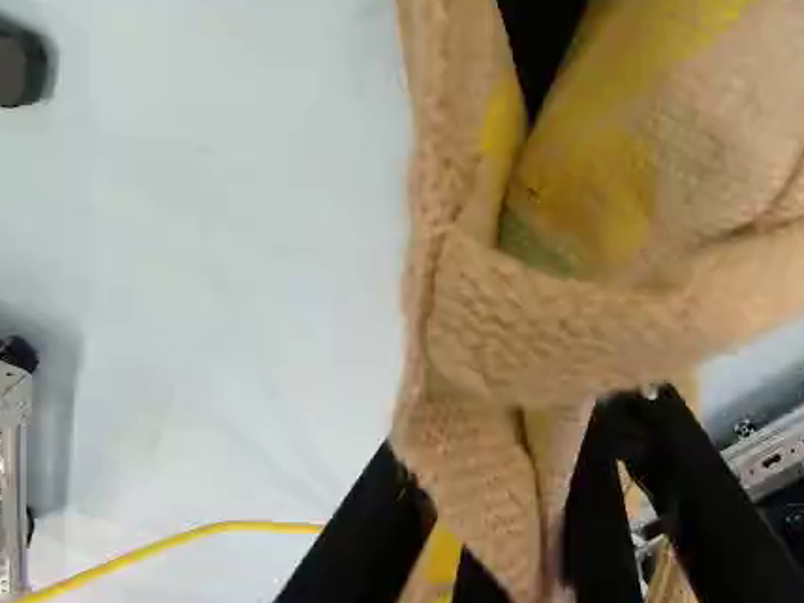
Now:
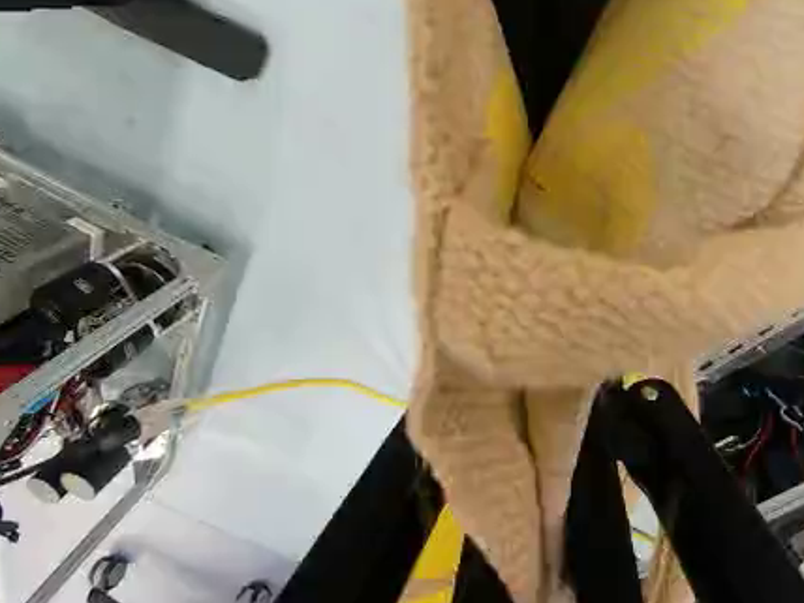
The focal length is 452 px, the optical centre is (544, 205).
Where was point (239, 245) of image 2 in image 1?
[62, 329]
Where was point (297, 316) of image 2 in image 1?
[162, 423]
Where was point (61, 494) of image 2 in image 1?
out of view
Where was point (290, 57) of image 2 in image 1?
[87, 67]
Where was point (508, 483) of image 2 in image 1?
moved
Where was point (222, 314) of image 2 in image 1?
[57, 422]
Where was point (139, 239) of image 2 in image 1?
out of view
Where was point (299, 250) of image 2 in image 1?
[149, 341]
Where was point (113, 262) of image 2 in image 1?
out of view
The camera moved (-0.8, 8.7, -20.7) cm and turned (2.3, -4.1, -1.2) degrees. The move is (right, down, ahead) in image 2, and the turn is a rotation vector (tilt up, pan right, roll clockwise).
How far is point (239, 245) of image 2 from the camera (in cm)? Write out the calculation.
In image 1: (62, 329)
Lens distortion: too large to triangulate
Depth ≈ 71.9 cm
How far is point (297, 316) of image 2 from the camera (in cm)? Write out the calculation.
In image 1: (162, 423)
Lens distortion: small
Corrected for the turn = (162, 423) rotated by (-2.3, 4.1, 1.2) degrees = (203, 425)
Parallax in y = 425 − 316 = 109 px
Pixels from centre = 425 − 205 = 220 px
Depth = (focal length × move down − pixels from centre × move ahead) / parallax = (452 × 8.7 − 220 × (-20.7)) / 109 = (3932.4 − (-4554)) / 109 = 8486.4 / 109 = 77.9 cm
